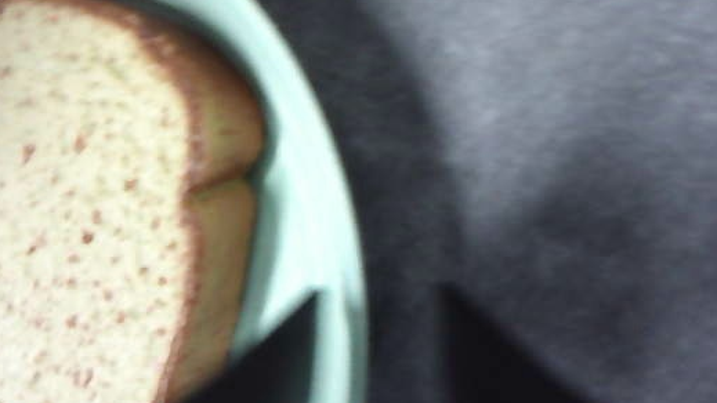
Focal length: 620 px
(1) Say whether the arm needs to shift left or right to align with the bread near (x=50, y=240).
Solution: left
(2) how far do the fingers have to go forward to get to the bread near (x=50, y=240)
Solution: ~2.8 cm
